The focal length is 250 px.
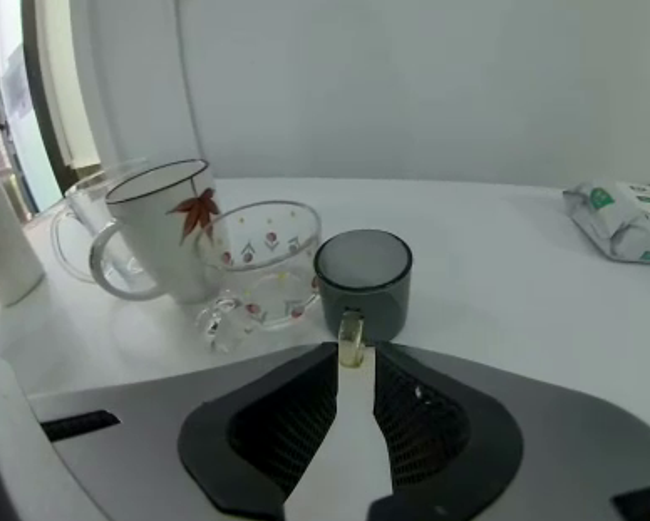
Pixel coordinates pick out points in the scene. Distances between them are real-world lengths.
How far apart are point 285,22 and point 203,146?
0.323 m

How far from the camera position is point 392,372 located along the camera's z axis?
9.4 centimetres

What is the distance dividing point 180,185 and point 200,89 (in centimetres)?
47.3

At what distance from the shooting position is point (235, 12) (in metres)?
0.332

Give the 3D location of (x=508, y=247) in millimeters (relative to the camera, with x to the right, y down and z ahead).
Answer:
(169, -8, 200)

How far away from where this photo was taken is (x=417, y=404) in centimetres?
7.9

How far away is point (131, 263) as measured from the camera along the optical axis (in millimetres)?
224

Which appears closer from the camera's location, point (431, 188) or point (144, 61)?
point (431, 188)

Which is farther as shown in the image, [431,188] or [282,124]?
[282,124]

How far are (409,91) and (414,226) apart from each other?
29.8cm

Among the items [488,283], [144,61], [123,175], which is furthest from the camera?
[123,175]

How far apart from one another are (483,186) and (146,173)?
385mm

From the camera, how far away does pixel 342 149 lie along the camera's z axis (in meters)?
0.464

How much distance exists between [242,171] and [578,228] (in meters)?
0.602

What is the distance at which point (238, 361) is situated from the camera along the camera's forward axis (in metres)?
0.160

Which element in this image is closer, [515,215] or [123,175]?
[515,215]

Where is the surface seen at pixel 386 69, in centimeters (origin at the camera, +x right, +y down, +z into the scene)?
(10.3, -33.2, 35.7)

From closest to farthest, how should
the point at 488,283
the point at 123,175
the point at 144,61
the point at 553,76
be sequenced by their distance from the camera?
the point at 488,283 → the point at 553,76 → the point at 144,61 → the point at 123,175

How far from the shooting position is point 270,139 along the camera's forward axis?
1.582 feet

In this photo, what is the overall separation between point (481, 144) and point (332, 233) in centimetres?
37.5

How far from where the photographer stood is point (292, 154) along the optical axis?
0.493 metres

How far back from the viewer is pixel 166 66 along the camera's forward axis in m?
0.413

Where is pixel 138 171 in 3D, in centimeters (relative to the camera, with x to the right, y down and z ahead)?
(-52.4, -22.8, 59.5)
